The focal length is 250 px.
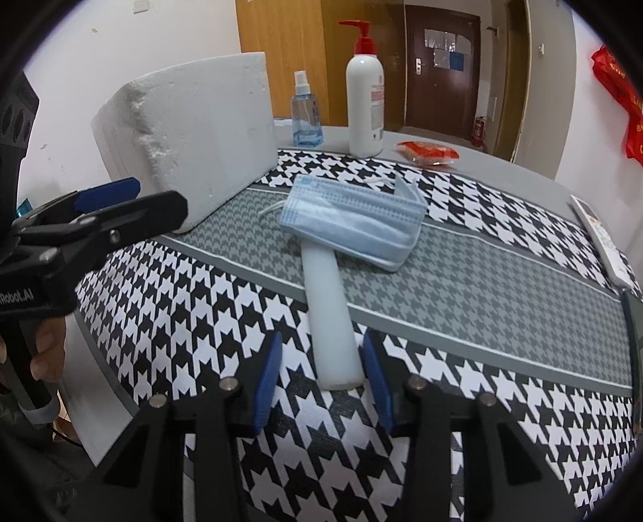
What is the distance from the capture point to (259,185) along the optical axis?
27.1 centimetres

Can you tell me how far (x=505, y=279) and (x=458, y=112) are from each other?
12.283 feet

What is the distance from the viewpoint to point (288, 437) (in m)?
0.098

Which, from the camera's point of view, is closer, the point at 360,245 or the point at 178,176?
the point at 360,245

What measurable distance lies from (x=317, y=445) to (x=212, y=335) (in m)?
0.089

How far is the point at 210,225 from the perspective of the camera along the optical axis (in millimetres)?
222

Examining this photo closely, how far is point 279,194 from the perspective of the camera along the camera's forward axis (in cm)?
24.9

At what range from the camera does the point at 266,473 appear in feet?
0.278

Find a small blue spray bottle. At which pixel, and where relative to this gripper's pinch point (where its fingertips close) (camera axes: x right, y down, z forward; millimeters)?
(306, 117), offset (-25, -276, 193)

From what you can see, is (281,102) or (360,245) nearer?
(360,245)

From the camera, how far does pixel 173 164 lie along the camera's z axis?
6.71 inches

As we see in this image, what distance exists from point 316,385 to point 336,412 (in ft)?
0.058

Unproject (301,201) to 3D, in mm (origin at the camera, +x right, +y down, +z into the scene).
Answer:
(-14, -49, 162)

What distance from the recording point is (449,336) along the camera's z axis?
0.126 m

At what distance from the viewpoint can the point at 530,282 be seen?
14.4cm

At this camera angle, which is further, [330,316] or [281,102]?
[281,102]

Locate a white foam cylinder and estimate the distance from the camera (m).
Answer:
(328, 304), 0.137 m

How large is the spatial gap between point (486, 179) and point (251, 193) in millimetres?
306

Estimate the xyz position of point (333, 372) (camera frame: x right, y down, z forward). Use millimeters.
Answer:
(6, 47, 111)
